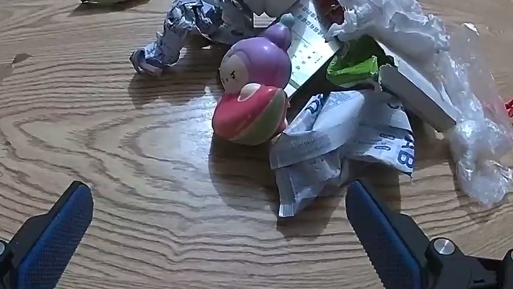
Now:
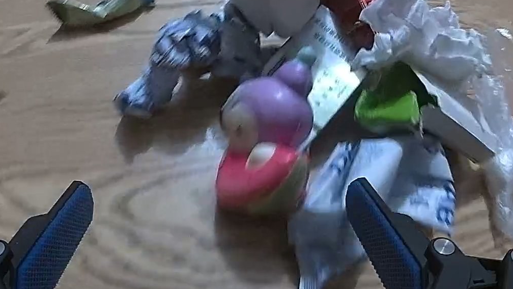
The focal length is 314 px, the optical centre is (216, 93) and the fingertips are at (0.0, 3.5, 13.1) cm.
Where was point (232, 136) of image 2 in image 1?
[226, 83]
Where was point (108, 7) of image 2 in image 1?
out of view
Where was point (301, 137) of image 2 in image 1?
[281, 81]
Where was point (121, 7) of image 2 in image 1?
out of view
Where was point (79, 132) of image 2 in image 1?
[96, 85]
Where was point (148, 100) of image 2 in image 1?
[159, 59]
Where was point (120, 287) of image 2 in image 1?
[124, 210]
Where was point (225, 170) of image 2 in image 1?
[219, 108]
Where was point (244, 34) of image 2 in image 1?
[241, 13]
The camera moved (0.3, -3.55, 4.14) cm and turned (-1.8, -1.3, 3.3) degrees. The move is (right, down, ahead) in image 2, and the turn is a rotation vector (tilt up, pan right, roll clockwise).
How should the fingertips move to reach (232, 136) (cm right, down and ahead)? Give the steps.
Match in image 1: (226, 83)
Lens distortion: small
Without the rotation = (226, 83) rotated by (1.8, 1.3, -3.3) degrees = (232, 72)
Parallax in y = 72 - 136 = -64 px
Pixels from centre = 72 - 93 = -21 px
Depth = (focal length * move down - pixels from centre * move ahead) / parallax = (314 * (-3.55) - (-21) * 4.14) / (-64) = (-1114.7 - (-86.94)) / (-64) = -1027.76 / (-64) = 16.1 cm
Right of the camera = (x - centre x) * depth / focal length = (232 - 216) * 16.1 / 314 = 0.8 cm
Down from the camera = (y - centre y) * depth / focal length = (136 - 93) * 16.1 / 314 = 2.2 cm
From the fingertips = (right, down, depth) - fingertips = (0.8, 2.2, 16.1) - (0.0, 3.5, 13.1) = (0.8, -1.3, 3.0) cm
Is that point where the fingertips would close? no
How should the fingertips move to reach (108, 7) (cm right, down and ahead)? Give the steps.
Match in image 1: out of view, so can't triangulate
Depth ≈ 26.6 cm
Right of the camera ≈ -9.8 cm
Down from the camera ≈ -7.8 cm
From the fingertips = (right, down, depth) - fingertips = (-9.8, -7.8, 26.6) - (0.0, 3.5, 13.1) = (-9.8, -11.3, 13.5) cm
Is that point where the fingertips would close? no
